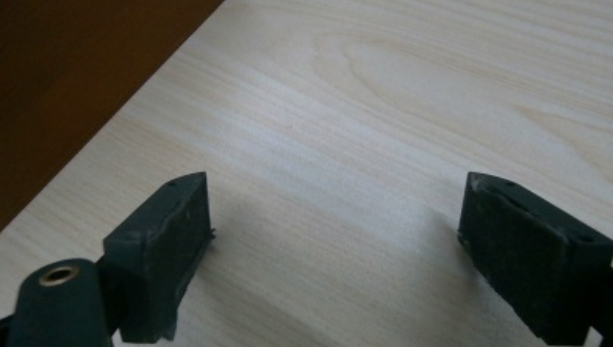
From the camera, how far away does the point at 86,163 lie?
0.117 meters

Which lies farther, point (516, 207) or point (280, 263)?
point (280, 263)

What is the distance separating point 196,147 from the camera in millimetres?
120

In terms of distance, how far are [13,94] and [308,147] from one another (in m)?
0.087

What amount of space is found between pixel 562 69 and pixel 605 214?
0.061 meters

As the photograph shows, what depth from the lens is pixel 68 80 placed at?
4.12 inches

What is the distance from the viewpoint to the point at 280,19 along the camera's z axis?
0.487 feet

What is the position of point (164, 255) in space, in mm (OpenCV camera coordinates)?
(-27, 16, 66)

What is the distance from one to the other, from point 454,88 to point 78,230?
0.460ft

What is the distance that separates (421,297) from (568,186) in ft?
0.203

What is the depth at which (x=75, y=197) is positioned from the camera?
0.112 metres

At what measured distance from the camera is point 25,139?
101mm

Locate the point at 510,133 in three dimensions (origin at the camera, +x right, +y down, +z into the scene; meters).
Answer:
(0.072, -0.014, 0.120)

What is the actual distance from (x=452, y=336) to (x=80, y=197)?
0.398 ft

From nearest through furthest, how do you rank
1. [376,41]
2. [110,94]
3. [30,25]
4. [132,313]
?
1. [132,313]
2. [30,25]
3. [110,94]
4. [376,41]

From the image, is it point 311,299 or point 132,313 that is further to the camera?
point 311,299

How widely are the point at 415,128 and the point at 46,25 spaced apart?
0.118 meters

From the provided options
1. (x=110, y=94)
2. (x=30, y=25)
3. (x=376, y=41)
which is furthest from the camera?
(x=376, y=41)

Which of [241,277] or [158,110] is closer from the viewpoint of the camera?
[241,277]

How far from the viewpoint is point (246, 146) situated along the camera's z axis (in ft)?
0.392

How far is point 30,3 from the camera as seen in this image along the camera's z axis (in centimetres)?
8.7

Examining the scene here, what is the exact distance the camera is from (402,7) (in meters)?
0.151

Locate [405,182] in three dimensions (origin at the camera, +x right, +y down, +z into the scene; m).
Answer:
(0.033, 0.003, 0.113)
